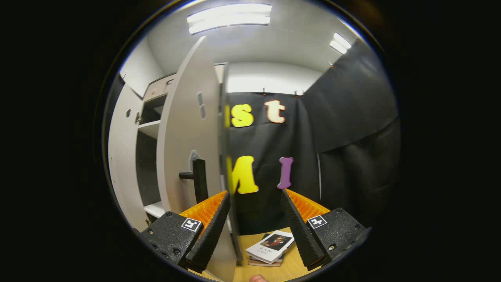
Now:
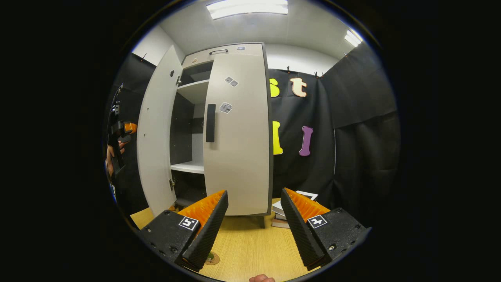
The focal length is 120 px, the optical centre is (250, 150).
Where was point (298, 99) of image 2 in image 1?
[275, 126]
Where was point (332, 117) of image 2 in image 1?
[315, 141]
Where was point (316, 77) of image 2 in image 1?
[296, 97]
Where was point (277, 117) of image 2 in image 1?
[250, 151]
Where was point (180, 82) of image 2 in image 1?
[140, 119]
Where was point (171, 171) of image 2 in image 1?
[145, 212]
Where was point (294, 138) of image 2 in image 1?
[270, 171]
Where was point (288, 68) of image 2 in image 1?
[263, 89]
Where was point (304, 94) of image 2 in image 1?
[282, 119]
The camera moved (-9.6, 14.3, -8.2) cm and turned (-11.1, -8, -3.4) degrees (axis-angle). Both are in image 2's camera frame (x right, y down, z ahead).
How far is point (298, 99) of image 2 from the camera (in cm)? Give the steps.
In image 1: (275, 126)
Lens distortion: too large to triangulate
Depth by eye ≈ 89.2 cm
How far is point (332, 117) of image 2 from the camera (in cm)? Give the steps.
In image 1: (315, 141)
Lens distortion: too large to triangulate
Depth by eye ≈ 87.8 cm
